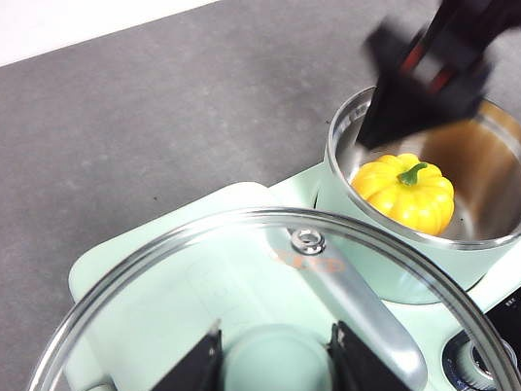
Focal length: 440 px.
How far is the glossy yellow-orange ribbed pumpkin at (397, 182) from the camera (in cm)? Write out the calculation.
True span ≈ 7.7 cm
Edges: (366, 164), (452, 214)
Span in the image = √((452 - 366)² + (214 - 164)²) = 99 px
Depth = focal length × true span / span in the image = 440 × 7.7 / 99 = 34.2 cm
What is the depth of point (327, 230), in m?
0.192
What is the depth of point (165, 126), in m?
0.509
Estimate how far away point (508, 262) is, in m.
0.367
